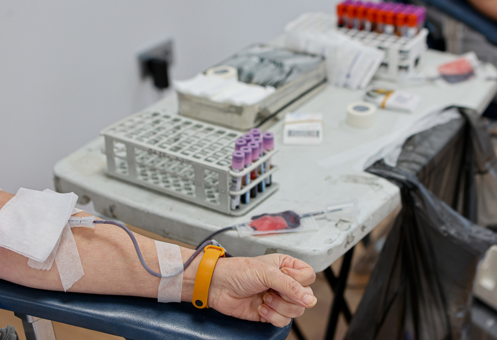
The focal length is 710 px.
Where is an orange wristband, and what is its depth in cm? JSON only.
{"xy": [205, 275], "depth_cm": 78.6}
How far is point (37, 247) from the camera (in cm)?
76.8
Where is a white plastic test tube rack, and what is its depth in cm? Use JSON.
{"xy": [181, 159], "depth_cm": 91.4}
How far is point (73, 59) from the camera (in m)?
1.318
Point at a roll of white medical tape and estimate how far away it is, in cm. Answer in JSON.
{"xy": [223, 72], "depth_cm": 117.7}
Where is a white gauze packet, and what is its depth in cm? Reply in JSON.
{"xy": [392, 99], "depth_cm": 118.6}
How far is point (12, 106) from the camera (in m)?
1.218
